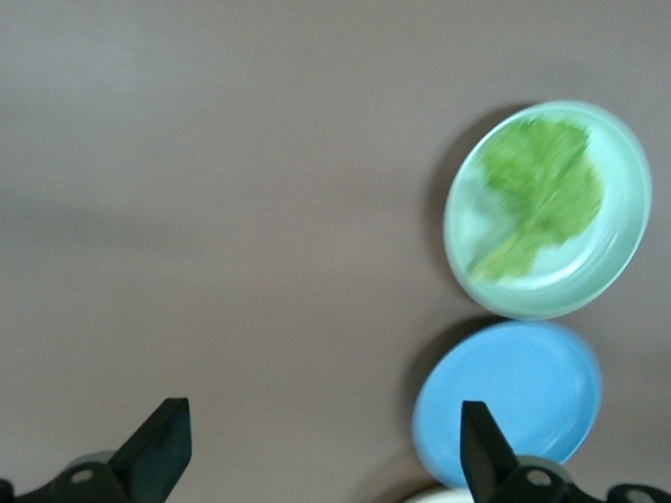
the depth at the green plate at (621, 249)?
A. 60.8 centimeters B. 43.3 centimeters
B
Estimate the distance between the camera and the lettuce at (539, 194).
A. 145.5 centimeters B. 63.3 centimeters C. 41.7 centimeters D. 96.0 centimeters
C
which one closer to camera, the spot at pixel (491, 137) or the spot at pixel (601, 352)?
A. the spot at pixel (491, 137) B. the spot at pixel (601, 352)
A
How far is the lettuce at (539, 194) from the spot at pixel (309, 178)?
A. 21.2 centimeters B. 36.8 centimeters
A
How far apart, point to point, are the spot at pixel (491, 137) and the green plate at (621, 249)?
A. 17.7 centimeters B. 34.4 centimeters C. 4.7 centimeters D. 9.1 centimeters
A
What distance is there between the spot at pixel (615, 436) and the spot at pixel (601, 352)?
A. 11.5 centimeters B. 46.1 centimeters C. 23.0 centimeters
A
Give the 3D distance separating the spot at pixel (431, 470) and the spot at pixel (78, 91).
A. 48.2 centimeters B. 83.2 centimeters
A
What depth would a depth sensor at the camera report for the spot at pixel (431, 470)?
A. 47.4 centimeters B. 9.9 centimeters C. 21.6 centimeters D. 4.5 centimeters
A
